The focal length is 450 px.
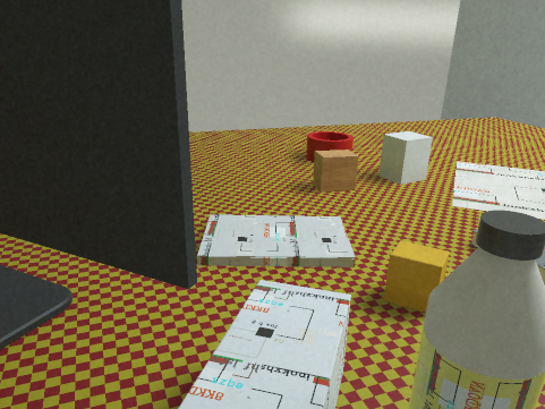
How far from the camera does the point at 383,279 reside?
488 millimetres

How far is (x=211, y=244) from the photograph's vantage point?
1.757 ft

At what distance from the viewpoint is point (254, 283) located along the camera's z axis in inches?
18.71

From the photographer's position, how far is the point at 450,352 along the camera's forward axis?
0.216m

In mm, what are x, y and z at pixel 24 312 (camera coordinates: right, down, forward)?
(-222, 97, 405)

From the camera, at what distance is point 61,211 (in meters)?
0.272

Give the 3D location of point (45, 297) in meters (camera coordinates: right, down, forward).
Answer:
(-0.214, 0.088, 0.428)

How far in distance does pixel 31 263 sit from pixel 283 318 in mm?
352

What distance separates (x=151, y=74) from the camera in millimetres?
211

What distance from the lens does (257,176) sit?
0.832 meters

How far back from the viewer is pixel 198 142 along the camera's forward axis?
107.1 cm

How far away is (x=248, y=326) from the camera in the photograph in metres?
0.284

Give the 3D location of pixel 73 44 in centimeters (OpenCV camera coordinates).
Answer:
(-9.7, -7.8, 22.7)
